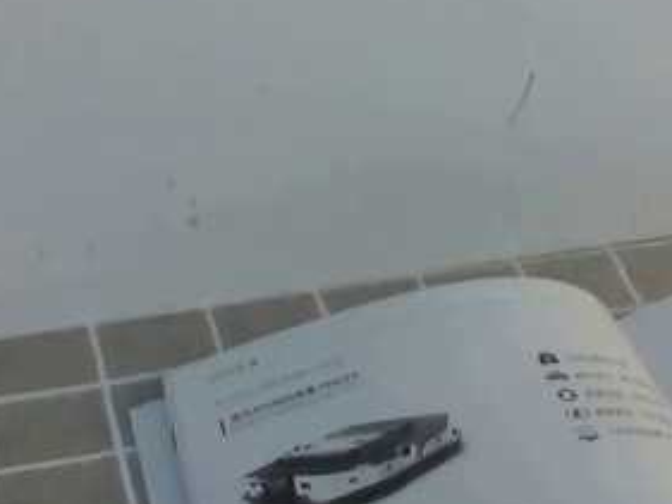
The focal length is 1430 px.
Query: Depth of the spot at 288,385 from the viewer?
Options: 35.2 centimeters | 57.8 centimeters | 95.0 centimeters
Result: 57.8 centimeters
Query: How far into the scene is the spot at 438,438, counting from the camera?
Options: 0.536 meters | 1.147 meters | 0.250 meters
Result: 0.536 meters
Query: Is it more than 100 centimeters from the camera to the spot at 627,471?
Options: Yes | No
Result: No
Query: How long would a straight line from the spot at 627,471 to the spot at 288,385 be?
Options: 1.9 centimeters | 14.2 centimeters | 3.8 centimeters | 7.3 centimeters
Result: 14.2 centimeters
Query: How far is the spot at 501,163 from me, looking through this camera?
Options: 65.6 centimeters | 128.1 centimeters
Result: 65.6 centimeters
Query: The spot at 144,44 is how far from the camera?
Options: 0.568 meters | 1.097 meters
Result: 0.568 meters
